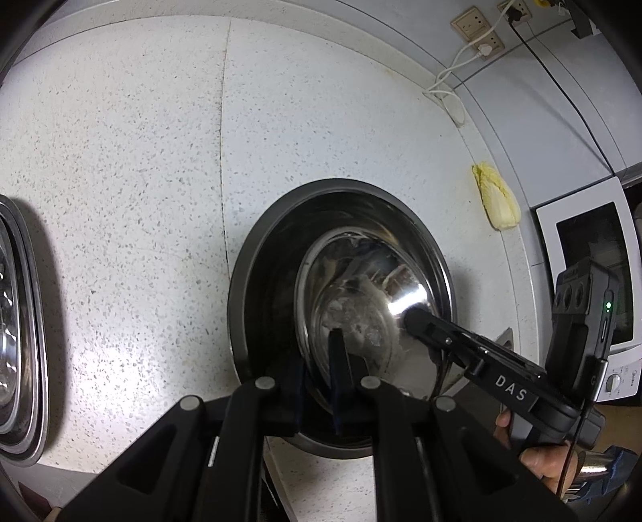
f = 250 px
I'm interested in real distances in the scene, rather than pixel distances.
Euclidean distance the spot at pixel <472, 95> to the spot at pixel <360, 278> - 0.633 metres
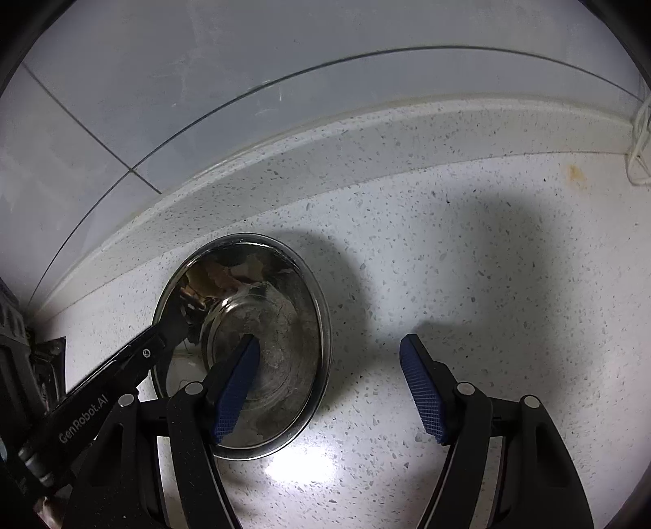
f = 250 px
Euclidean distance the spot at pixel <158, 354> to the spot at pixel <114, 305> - 0.199 metres
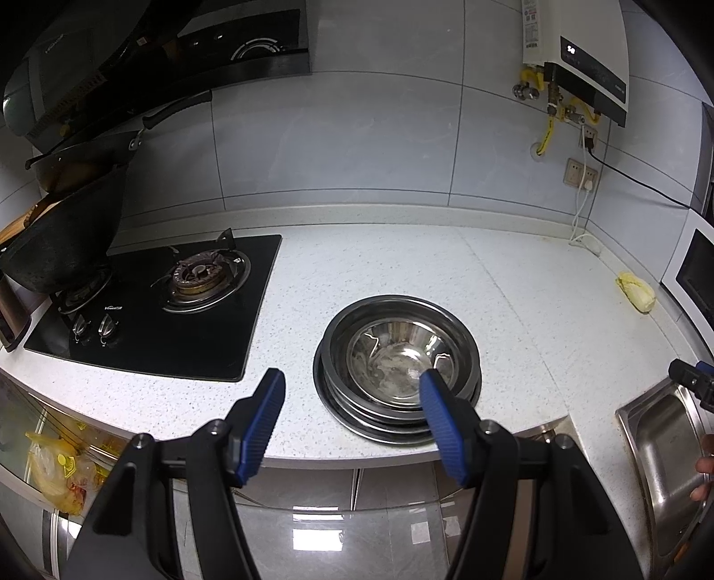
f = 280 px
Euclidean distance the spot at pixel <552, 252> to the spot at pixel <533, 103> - 0.416 metres
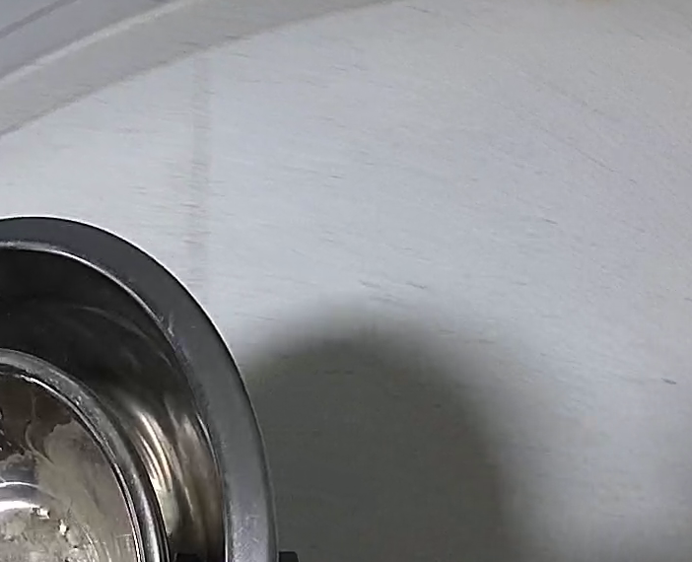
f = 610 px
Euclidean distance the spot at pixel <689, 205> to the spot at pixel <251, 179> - 0.255 metres
